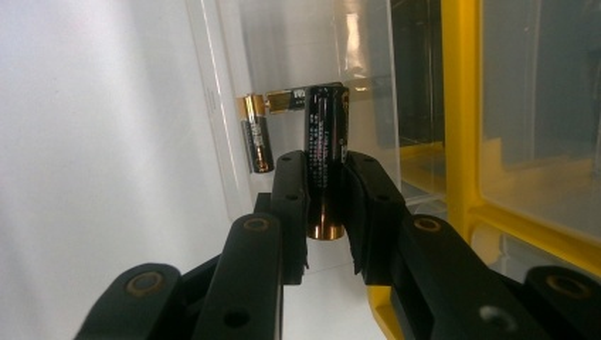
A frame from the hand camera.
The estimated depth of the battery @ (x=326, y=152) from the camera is 0.104 metres.
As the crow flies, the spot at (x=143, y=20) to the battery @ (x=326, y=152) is 0.169 metres.
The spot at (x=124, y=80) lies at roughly 0.202 metres from the camera.
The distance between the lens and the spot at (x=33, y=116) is 0.196 metres.
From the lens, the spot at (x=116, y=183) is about 0.215 metres away.
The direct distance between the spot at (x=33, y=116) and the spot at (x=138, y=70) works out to 0.072 metres.
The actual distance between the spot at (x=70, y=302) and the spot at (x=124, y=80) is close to 0.169 metres.
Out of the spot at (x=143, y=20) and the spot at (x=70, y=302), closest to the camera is the spot at (x=143, y=20).
